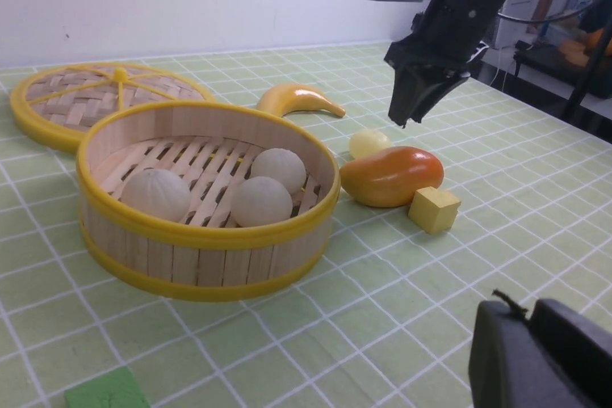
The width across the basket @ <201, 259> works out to 7.9 inches.
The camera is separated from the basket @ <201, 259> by 14.6 inches.
